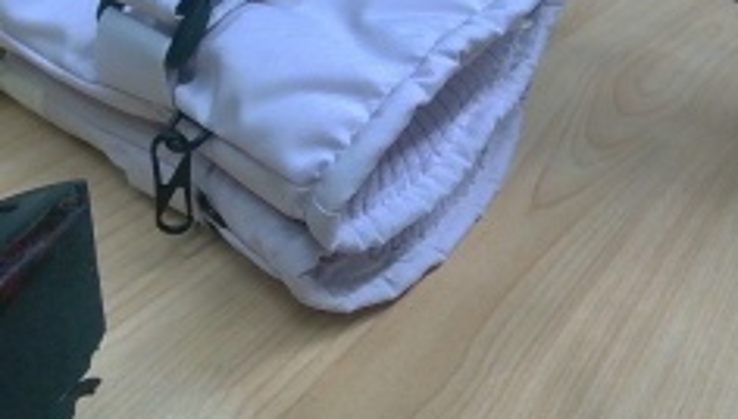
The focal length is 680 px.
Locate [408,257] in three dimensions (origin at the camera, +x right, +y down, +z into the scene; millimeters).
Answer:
(10, 12, 172)

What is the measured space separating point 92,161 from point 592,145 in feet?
0.553

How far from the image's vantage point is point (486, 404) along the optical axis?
6.01 inches

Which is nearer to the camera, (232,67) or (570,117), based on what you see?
(232,67)

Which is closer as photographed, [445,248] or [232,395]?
[232,395]

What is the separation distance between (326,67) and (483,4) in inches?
1.60

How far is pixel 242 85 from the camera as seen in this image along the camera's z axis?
13.6cm

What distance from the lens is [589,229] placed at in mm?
205

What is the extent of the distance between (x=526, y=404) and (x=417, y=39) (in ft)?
0.276

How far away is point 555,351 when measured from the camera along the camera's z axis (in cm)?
16.7

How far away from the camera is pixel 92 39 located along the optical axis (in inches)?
6.72

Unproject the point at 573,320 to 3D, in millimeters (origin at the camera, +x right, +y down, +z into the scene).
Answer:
(53, 28, 176)

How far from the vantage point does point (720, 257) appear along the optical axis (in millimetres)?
201

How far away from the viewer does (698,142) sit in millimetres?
251

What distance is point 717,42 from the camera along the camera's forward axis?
319mm

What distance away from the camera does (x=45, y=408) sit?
7.4 cm

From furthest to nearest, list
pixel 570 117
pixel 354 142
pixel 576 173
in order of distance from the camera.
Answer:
1. pixel 570 117
2. pixel 576 173
3. pixel 354 142

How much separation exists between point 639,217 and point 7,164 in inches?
7.59

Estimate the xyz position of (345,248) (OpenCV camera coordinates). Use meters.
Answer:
(-0.005, 0.008, 0.147)

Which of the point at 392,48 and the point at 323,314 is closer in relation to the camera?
the point at 392,48

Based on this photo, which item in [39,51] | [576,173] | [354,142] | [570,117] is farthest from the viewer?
[570,117]

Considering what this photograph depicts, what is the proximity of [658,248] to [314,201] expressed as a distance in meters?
0.119

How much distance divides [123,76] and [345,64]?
0.054 metres
